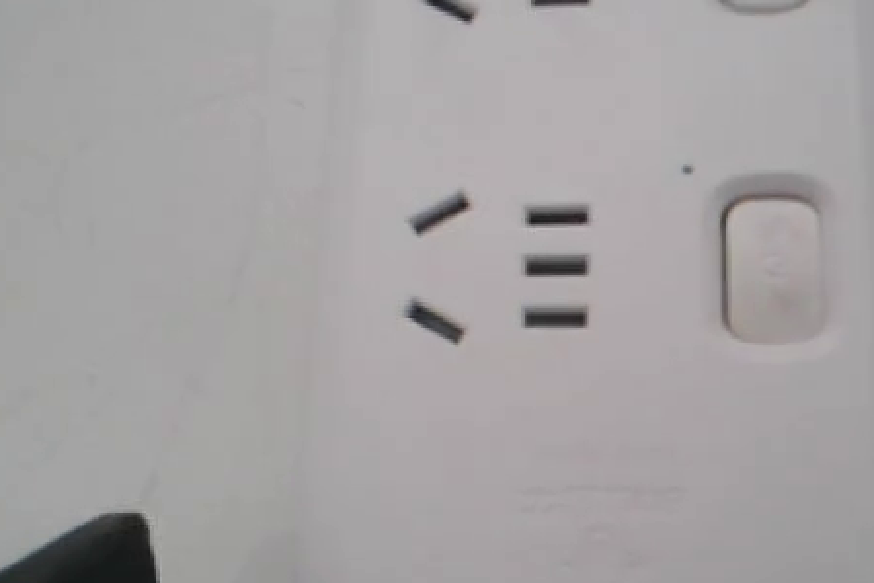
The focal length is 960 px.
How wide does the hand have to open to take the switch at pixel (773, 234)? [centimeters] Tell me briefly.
I'd say 1.1 cm.

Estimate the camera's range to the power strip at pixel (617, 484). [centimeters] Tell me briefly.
The power strip at pixel (617, 484) sits about 10.7 cm away.

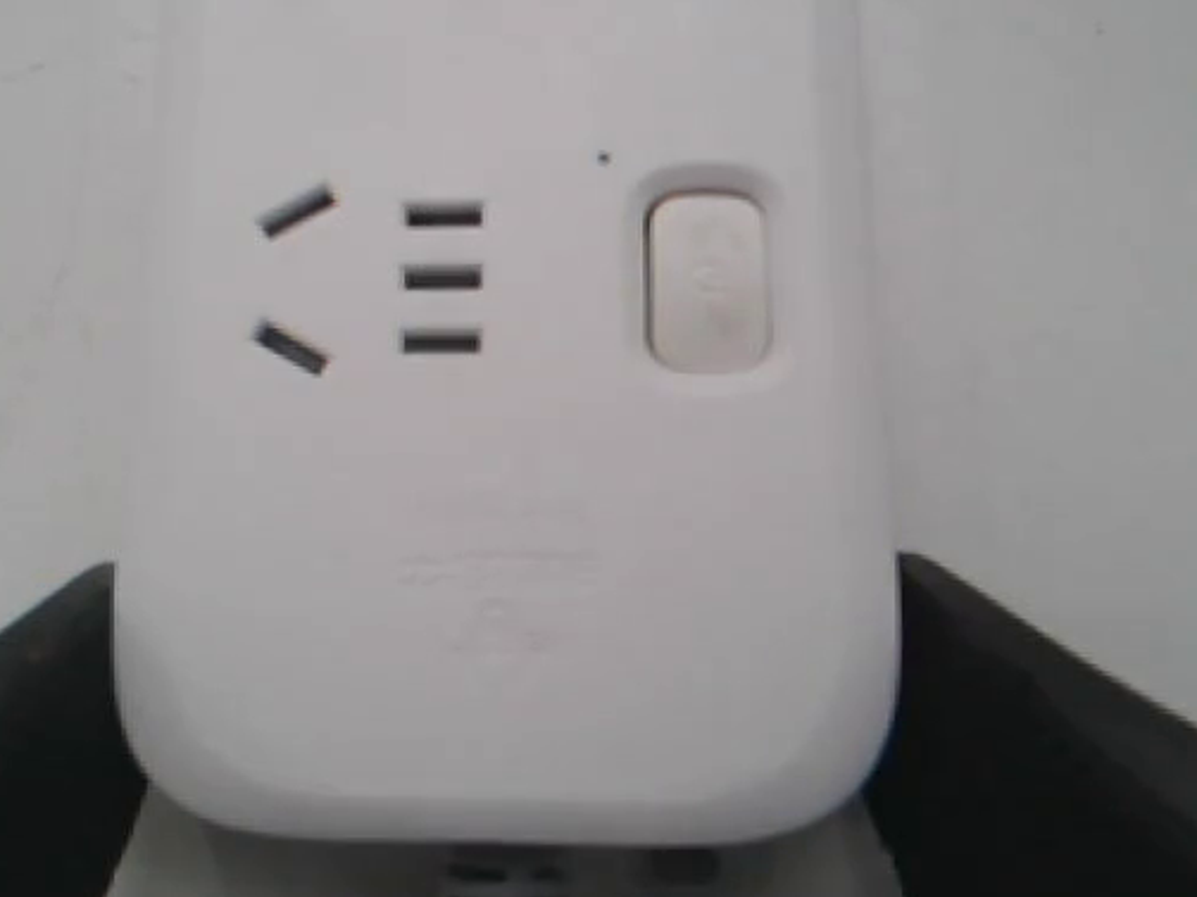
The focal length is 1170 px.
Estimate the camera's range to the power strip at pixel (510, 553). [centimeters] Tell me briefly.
The power strip at pixel (510, 553) sits about 10.5 cm away.

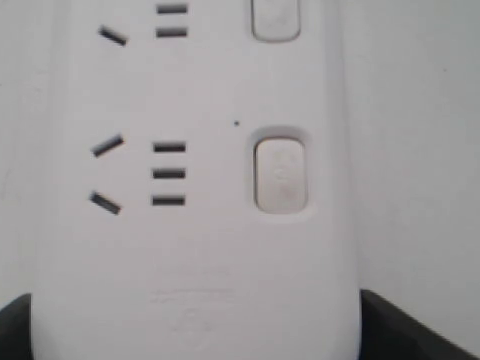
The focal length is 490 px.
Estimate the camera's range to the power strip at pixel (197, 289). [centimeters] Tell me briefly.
The power strip at pixel (197, 289) sits about 10.5 cm away.

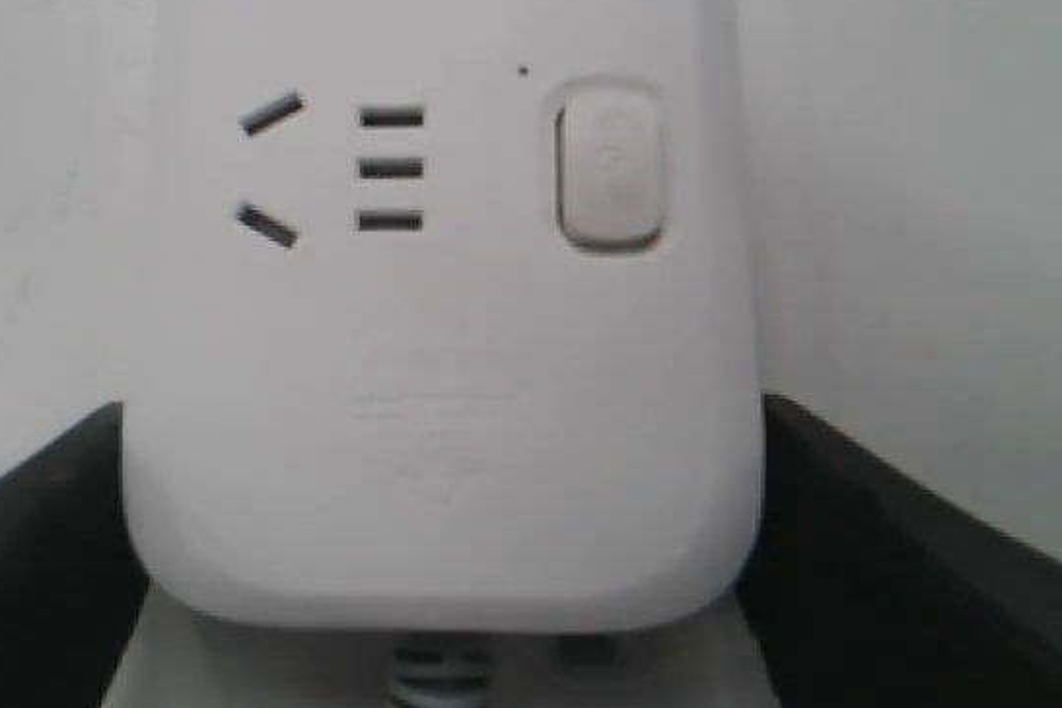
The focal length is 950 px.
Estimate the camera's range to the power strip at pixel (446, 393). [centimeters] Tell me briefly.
The power strip at pixel (446, 393) sits about 10.5 cm away.

